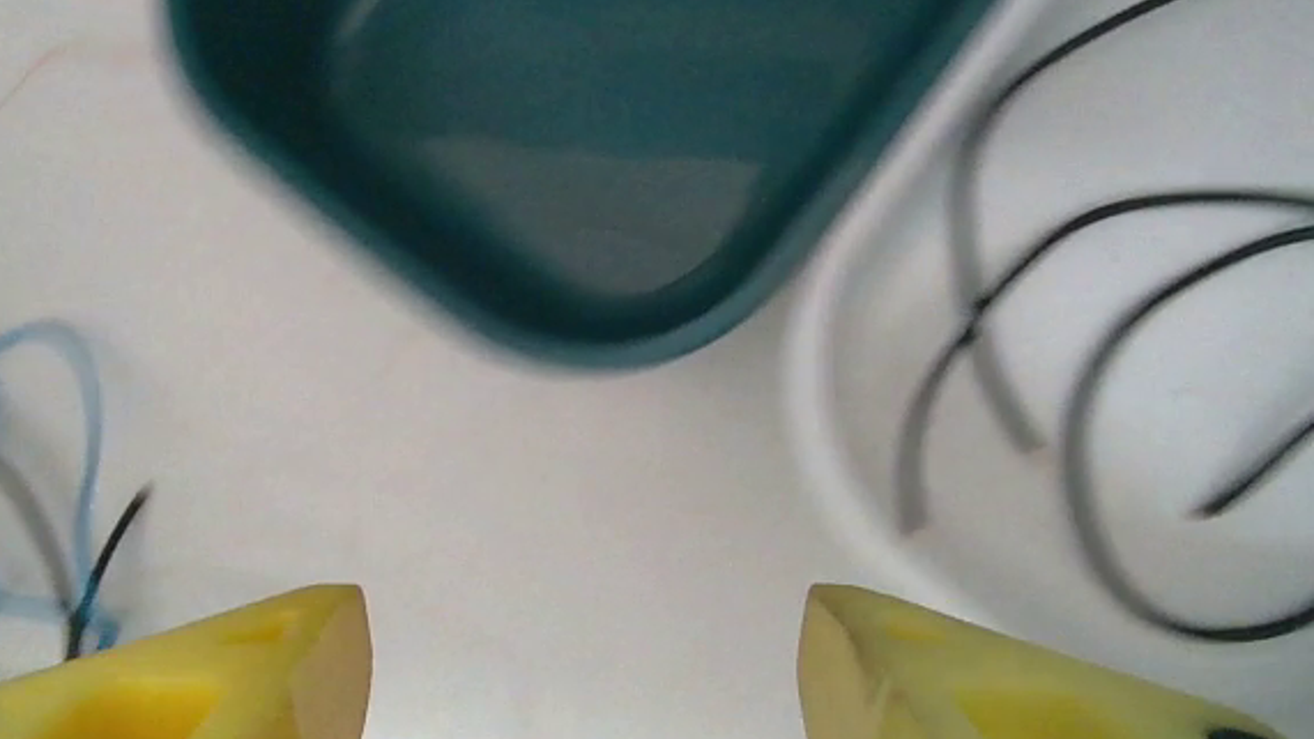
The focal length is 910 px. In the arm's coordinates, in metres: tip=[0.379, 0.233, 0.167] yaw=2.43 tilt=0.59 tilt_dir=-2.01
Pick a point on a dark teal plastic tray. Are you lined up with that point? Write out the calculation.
Dark teal plastic tray: pixel (581, 26)
Spot straight below the gripper: (681, 490)
Gap right in the picture ≈ -0.027 m
Gap up in the picture ≈ 0.127 m
Picture right, in the arm's axes = (cos(yaw), sin(yaw)) = (cos(2.43), sin(2.43)) = (-0.757, 0.653)
Picture up, in the arm's axes = (-sin(yaw), cos(yaw)) = (-0.653, -0.757)
Move = gap right × picture right + gap up × picture up = -0.027 × (-0.757, 0.653) + 0.127 × (-0.653, -0.757) = (-0.062, -0.114) m
New position = tip + move = (0.379, 0.233) + (-0.062, -0.114) = (0.317, 0.119) m
Distance to move = √((-0.062)² + (-0.114)²) = 0.130 m
Lined up (within 0.02 m)? 0.130 ≥ 0.02, so no
